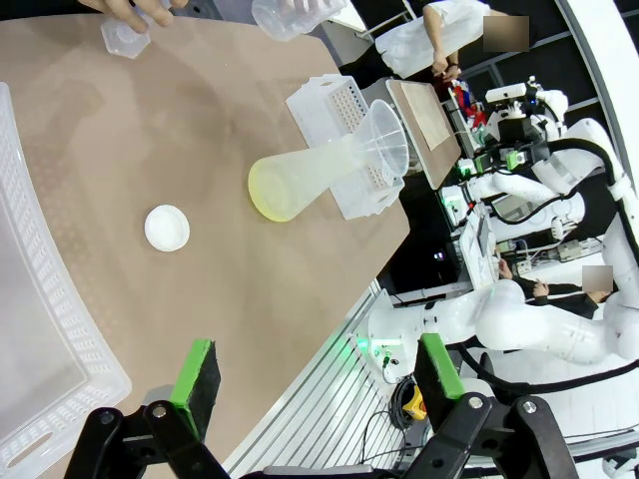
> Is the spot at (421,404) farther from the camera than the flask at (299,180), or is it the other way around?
spot at (421,404)
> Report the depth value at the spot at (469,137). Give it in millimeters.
3697
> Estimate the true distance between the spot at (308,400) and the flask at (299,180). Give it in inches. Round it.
18
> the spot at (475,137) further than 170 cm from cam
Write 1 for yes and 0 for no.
1
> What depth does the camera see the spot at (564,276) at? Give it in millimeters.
4082
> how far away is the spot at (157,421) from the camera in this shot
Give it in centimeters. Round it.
9
